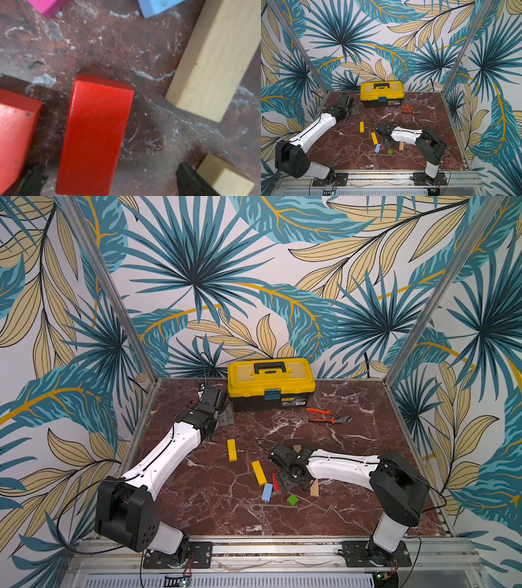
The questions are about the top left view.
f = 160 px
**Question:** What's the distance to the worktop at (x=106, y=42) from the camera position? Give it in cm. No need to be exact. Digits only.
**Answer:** 8

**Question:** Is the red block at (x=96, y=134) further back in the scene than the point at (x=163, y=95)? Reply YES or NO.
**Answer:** NO

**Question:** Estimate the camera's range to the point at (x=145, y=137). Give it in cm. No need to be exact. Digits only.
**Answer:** 11

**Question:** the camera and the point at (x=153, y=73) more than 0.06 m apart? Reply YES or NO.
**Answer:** YES

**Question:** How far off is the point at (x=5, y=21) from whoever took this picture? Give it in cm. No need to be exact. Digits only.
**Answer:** 7

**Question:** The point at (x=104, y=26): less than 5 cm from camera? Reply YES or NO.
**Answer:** NO

